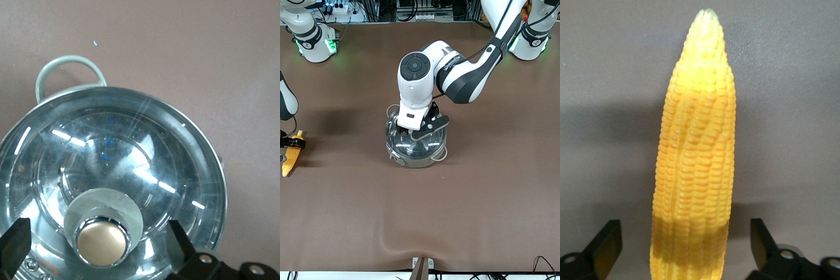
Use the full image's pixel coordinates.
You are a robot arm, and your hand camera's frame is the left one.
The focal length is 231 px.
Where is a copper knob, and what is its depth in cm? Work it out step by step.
Pixel: (103, 239)
Edge pixels: (77, 248), (126, 239)
Apparent size = √((126 - 77)² + (248 - 239)²) = 50 px
Physical size ≈ 3.9 cm
Depth = focal length · physical size / apparent size = 231 · 3.9 / 50 = 18.0 cm
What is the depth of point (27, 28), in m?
0.330
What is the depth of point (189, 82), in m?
0.340
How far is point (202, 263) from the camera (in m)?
0.102
